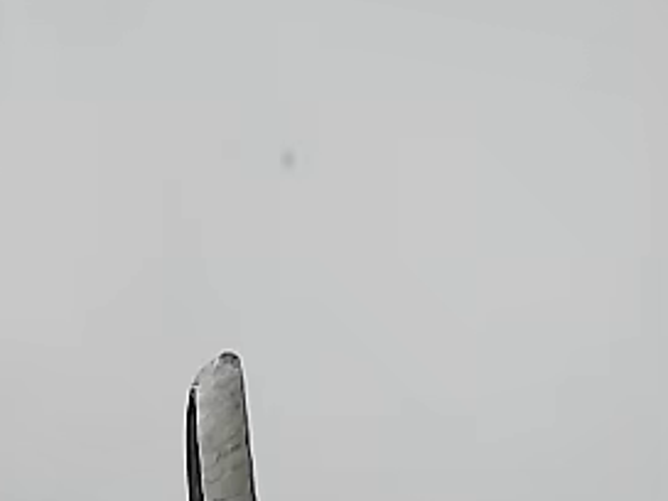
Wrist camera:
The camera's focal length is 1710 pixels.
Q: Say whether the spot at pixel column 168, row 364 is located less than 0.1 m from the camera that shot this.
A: no
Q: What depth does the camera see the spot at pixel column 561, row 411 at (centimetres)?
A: 33.5 cm
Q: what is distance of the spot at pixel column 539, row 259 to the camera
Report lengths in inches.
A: 13.1 in
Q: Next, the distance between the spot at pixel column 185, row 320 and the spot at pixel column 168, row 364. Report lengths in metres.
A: 0.008 m
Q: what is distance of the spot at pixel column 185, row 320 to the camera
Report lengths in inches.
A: 11.3 in
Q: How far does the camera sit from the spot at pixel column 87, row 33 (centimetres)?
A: 27.8 cm
